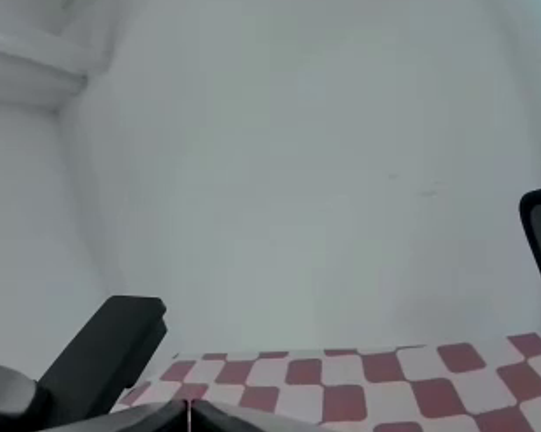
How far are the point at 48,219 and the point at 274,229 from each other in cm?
127.4

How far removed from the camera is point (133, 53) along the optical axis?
1222 mm

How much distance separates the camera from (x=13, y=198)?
0.974 meters

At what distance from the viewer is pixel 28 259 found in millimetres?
974

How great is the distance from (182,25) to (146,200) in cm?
91.0

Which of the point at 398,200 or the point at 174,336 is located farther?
the point at 174,336

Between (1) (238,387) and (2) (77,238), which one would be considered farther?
(2) (77,238)

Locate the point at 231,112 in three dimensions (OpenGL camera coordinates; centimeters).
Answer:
(-15.0, 45.0, -112.9)

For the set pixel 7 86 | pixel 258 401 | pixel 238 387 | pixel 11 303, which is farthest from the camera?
pixel 7 86

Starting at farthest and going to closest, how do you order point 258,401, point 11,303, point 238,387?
1. point 11,303
2. point 238,387
3. point 258,401

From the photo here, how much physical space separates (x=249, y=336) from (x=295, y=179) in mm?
749

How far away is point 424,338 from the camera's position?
1004 mm

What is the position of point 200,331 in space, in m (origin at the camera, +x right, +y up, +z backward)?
(-0.345, -0.601, -1.244)

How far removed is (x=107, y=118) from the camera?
1292 mm

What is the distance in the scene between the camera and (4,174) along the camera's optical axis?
95.5 cm

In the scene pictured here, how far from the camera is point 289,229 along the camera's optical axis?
1108 mm

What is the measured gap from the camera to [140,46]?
120.9 centimetres

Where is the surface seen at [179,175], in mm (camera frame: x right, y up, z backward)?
(-422, 203, -1208)

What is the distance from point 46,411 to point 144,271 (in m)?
1.381

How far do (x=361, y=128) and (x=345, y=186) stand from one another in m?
0.224

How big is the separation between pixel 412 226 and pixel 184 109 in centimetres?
107.5

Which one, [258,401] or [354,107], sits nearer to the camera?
[258,401]

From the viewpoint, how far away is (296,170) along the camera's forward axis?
42.75 inches
